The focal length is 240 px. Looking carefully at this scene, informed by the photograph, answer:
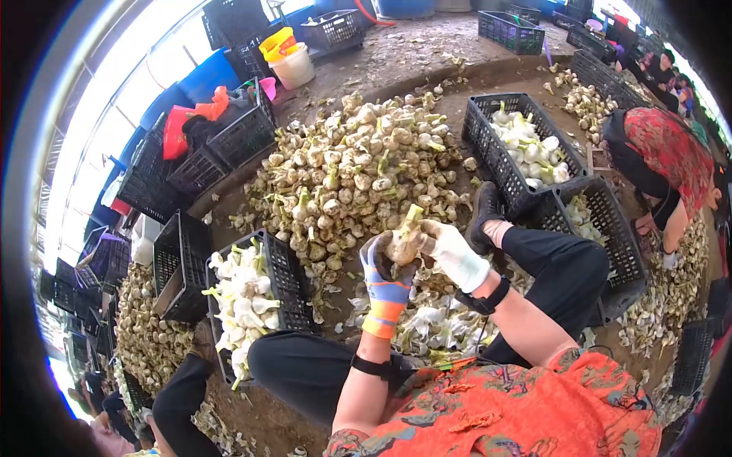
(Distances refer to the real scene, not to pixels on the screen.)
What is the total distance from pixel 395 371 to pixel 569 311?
37.9 centimetres

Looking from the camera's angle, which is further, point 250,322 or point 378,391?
point 250,322

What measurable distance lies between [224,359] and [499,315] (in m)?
0.741

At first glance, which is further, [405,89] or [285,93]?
[285,93]

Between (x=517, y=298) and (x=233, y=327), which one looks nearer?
(x=517, y=298)

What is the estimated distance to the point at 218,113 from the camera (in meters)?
0.697

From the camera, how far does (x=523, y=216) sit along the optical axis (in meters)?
0.748

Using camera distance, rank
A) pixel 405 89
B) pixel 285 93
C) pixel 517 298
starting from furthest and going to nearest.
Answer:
pixel 285 93 > pixel 405 89 > pixel 517 298

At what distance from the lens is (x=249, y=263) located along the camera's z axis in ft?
1.722

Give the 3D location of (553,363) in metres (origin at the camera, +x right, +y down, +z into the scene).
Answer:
(0.238, 0.181, 0.240)

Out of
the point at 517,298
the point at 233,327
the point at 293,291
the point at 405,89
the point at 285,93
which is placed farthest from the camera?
the point at 285,93

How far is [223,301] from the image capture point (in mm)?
568

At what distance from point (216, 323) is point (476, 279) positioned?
2.395 ft

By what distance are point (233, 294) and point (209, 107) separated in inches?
31.56

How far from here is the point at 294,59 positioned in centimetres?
90.2

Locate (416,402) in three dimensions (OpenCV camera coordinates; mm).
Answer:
(41, 244, 283)

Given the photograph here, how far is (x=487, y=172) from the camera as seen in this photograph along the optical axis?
0.808 metres

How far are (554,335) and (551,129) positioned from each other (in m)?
0.763

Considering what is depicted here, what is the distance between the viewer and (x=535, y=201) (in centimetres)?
65.7

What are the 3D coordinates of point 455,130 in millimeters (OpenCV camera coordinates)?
(296, -470, 927)

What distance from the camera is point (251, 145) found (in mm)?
836

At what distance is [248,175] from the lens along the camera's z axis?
928 millimetres

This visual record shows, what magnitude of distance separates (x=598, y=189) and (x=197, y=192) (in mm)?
1726
